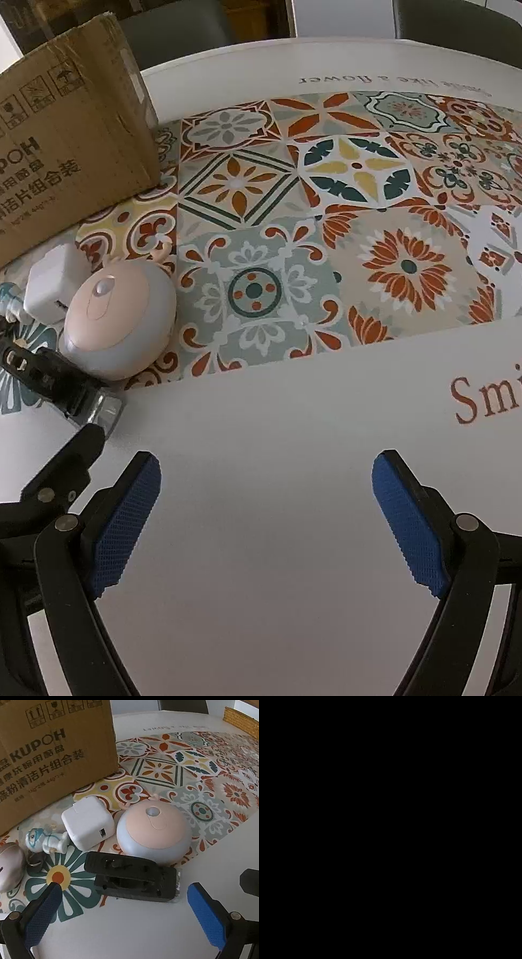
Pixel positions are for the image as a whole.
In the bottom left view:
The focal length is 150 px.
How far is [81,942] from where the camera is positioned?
10.1 cm

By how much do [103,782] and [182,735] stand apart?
28.4 cm

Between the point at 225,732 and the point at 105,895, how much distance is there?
647 mm

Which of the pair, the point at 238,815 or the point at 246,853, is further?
the point at 238,815

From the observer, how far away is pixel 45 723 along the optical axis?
0.112m

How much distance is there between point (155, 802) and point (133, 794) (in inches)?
2.39

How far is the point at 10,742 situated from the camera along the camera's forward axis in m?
0.100

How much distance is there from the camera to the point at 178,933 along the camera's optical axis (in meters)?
0.104

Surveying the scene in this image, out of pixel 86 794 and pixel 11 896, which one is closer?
pixel 11 896

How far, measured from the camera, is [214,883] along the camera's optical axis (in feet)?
0.417

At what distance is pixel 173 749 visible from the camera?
0.912ft

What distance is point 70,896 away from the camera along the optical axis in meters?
0.125

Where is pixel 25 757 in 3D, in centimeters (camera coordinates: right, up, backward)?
(-11.1, 8.1, -12.4)

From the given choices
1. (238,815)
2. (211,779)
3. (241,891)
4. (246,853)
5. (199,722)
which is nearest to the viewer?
(241,891)

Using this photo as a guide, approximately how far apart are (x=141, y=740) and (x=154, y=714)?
32.9 cm

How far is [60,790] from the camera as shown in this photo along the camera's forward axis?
18.6 centimetres

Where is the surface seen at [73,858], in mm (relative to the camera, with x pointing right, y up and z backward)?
(-58, -29, -149)
